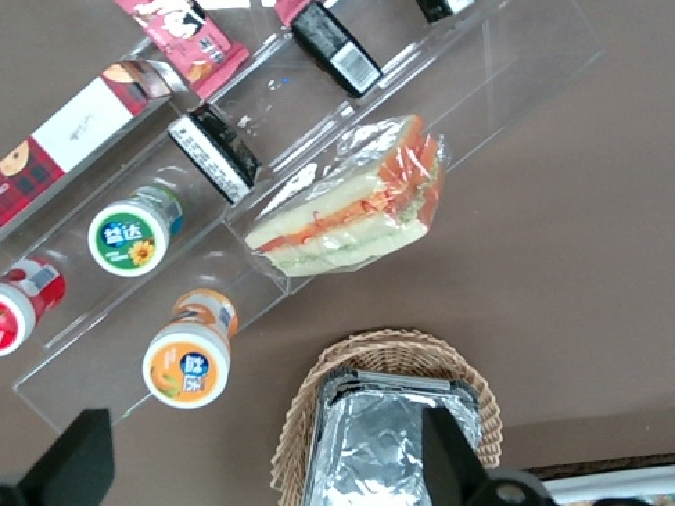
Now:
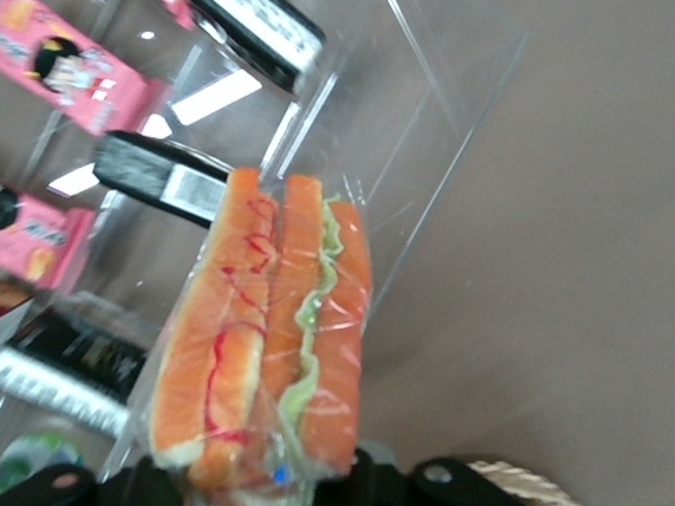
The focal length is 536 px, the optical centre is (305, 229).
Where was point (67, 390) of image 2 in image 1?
[215, 159]
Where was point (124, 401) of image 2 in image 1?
[249, 184]
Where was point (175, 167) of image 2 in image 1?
[347, 42]
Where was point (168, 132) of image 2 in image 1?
hidden
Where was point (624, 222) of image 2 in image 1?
[599, 214]
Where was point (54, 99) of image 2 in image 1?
out of view
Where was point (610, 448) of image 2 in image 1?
[517, 364]
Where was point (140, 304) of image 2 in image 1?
[240, 132]
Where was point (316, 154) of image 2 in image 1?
[412, 75]
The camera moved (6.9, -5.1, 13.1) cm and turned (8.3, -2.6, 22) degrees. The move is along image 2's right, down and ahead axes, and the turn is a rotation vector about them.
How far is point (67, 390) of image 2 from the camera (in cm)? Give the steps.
Match in image 1: (215, 159)
Lens distortion: small
Without the rotation = (215, 159) rotated by (-8.3, 2.6, -22) degrees = (235, 269)
Parallax in x = 235 - 67 = 168 px
Pixels from centre = 235 - 305 = -70 px
Depth = (focal length · move right - pixels from centre · move ahead) / parallax = (536 · 6.9 - (-70) · 13.1) / 168 = (3698.4 - (-917)) / 168 = 4615.4 / 168 = 27.5 cm
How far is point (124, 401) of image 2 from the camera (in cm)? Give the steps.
Match in image 1: (249, 184)
Lens distortion: small
Without the rotation = (249, 184) rotated by (-8.3, 2.6, -22) degrees = (275, 280)
Parallax in x = 275 - 124 = 151 px
Pixels from centre = 275 - 305 = -30 px
Depth = (focal length · move right - pixels from centre · move ahead) / parallax = (536 · 6.9 - (-30) · 13.1) / 151 = (3698.4 - (-393)) / 151 = 4091.4 / 151 = 27.1 cm
